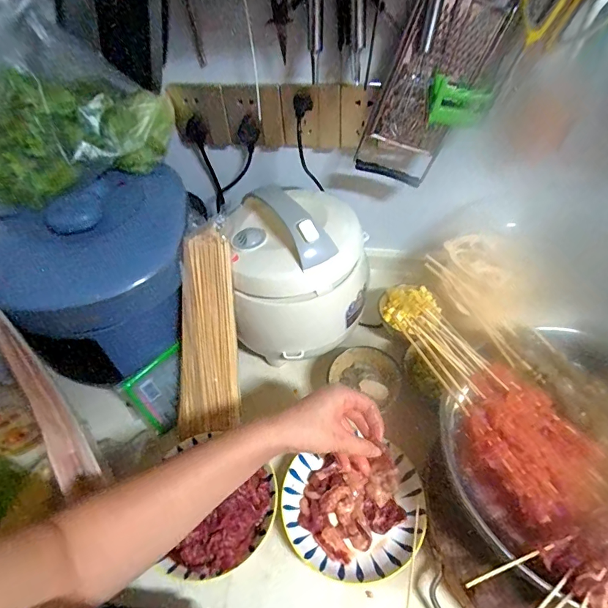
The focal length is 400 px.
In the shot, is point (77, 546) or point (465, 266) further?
point (465, 266)

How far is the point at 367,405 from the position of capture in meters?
0.451

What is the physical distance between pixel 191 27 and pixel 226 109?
0.386 feet

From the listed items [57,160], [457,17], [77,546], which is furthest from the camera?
[57,160]

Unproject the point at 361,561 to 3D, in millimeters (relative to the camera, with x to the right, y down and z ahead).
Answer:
(68, 305, 478)

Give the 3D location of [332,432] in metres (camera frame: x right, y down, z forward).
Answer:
(0.030, 0.135, 0.425)

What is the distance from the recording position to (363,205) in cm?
70.3

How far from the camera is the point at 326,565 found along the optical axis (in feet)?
1.566

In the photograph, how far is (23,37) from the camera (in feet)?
1.613

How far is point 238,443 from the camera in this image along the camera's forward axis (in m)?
0.404

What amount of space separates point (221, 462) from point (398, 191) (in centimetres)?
49.8

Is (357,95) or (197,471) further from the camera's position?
(357,95)

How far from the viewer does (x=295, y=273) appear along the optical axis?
51.5 cm

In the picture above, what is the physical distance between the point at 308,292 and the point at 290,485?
0.255 m

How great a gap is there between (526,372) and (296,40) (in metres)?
0.501

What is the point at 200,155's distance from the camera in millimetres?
668

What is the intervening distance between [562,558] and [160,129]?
2.299ft

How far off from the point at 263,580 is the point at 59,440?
0.299m

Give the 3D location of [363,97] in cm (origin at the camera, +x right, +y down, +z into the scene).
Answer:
(7.9, -27.4, 53.6)

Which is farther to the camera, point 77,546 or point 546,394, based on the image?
point 546,394

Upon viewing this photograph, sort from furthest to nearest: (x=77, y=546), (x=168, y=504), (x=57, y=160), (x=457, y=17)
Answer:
(x=57, y=160)
(x=457, y=17)
(x=168, y=504)
(x=77, y=546)

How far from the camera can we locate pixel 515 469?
1.467ft

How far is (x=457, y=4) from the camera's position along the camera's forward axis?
1.440 feet
